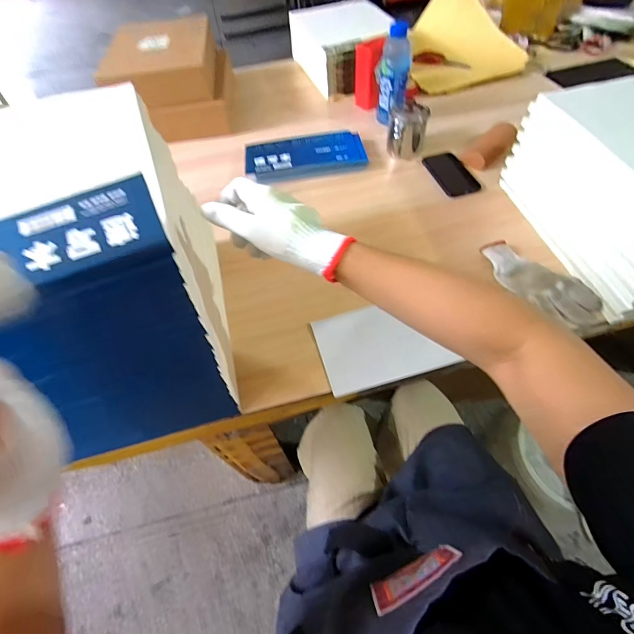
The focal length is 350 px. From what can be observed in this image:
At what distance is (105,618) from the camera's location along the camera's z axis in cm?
101.9

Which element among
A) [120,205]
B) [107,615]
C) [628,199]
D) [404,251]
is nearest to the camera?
[120,205]

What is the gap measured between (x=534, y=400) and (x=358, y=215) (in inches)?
21.86

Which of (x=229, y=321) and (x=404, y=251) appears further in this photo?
(x=404, y=251)

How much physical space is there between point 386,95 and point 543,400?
2.779 ft

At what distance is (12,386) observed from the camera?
167mm

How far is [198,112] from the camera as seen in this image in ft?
2.903

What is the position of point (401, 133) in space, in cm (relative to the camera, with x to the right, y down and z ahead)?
(19.2, -41.4, 78.7)

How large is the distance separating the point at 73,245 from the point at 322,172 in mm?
610

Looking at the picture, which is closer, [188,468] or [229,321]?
[229,321]

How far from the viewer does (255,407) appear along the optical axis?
51.4cm

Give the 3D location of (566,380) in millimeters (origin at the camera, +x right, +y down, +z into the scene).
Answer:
(193, 49, 269)

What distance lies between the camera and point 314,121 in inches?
40.27

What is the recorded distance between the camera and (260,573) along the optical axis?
1045 mm

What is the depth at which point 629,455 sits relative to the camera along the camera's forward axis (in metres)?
0.223

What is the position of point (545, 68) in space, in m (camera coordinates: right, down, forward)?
(0.687, -0.746, 1.046)

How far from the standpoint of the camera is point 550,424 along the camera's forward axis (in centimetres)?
27.1

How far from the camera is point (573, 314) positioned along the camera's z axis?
1.855ft

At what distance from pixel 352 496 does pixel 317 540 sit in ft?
0.277

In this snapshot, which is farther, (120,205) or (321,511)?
(321,511)

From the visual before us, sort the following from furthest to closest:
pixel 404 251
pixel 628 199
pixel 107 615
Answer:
pixel 107 615 → pixel 404 251 → pixel 628 199

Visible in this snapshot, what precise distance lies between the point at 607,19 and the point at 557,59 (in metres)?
0.182

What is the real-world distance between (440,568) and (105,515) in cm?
128.6
